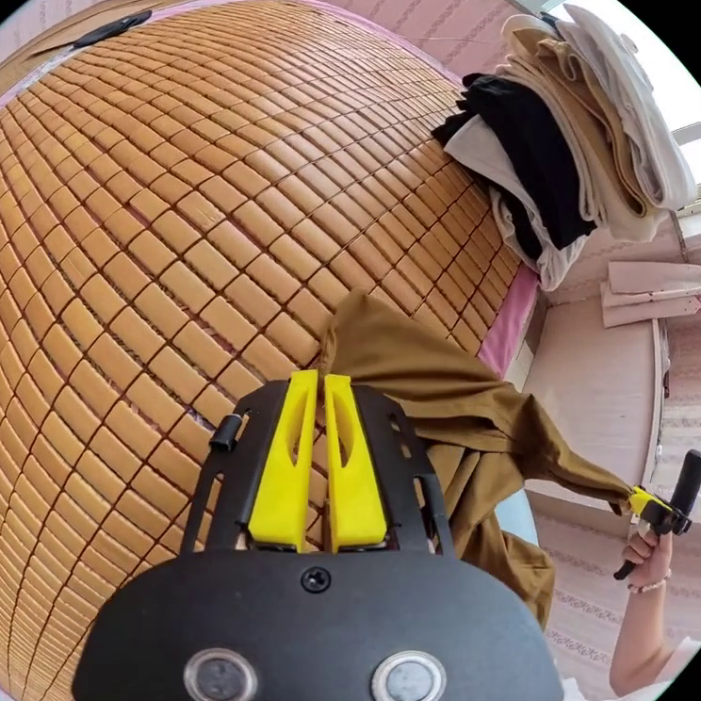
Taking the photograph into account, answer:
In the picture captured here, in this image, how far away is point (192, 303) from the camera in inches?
6.47

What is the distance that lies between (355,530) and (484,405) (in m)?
0.21

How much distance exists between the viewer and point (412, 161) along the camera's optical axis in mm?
271

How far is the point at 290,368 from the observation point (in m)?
0.18

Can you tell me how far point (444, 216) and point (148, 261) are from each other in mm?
293

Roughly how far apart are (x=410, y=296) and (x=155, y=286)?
0.21 m

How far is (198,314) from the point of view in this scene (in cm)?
16.6

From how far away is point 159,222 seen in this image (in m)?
0.16

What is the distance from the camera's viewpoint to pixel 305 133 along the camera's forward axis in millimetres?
223

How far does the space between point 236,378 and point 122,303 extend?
0.338 ft

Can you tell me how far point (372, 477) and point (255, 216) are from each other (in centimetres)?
20.5

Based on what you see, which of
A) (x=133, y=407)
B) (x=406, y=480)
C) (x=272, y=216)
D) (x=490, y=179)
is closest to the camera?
(x=406, y=480)

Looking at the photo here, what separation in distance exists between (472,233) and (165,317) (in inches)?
12.91

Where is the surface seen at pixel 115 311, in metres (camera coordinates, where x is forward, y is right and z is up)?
(0.141, -0.165, 0.032)

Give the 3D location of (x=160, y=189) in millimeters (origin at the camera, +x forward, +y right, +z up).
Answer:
(164, -155, 140)

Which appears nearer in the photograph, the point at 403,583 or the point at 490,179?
the point at 403,583

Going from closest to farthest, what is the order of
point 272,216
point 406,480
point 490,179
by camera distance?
point 406,480 < point 272,216 < point 490,179

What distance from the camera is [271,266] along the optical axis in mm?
190

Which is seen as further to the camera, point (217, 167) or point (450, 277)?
point (450, 277)

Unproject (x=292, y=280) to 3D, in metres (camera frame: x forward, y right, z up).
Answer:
(0.195, -0.043, 0.054)

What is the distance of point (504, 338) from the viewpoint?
0.928 ft

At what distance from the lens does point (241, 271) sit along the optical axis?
0.597ft
